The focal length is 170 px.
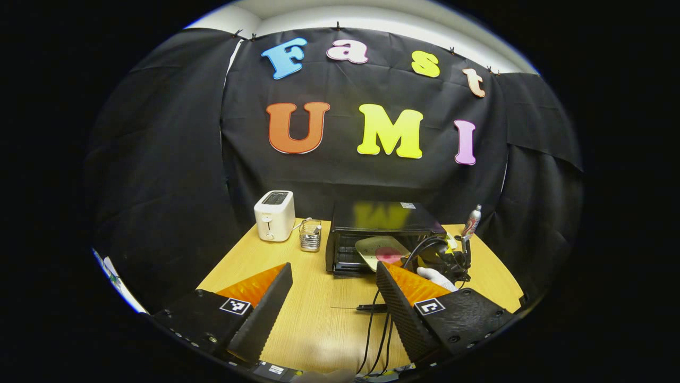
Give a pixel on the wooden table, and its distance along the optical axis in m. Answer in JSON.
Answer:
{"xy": [254, 260], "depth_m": 0.467}

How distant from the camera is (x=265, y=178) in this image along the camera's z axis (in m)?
0.786

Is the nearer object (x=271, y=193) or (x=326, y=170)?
(x=271, y=193)

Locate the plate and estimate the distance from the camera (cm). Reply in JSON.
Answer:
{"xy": [372, 246], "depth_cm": 50.7}

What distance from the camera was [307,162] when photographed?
77.1 centimetres

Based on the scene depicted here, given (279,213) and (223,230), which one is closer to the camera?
(279,213)

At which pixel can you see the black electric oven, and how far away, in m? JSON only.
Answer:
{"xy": [388, 226], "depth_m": 0.412}

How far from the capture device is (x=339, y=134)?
0.735m

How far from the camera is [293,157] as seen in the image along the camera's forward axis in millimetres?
760

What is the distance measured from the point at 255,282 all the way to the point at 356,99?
836mm

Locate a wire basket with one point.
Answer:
[311,235]

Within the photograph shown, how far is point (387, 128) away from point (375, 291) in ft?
2.468

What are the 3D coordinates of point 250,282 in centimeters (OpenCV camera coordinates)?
(-6.5, 7.3, 9.8)

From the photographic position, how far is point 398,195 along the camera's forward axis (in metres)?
0.818

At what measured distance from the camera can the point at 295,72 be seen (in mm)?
600

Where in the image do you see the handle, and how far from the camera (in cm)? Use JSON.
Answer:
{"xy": [368, 307], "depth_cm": 31.6}

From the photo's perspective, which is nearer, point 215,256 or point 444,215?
point 215,256

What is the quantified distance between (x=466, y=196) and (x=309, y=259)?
93.8cm

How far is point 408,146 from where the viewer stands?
75.5cm

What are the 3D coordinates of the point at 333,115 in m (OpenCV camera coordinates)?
(-0.023, -0.424, 0.702)

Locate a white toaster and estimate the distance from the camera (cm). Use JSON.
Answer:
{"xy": [274, 216], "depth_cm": 53.9}

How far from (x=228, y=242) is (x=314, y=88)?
40.00 inches

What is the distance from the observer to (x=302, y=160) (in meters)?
0.767
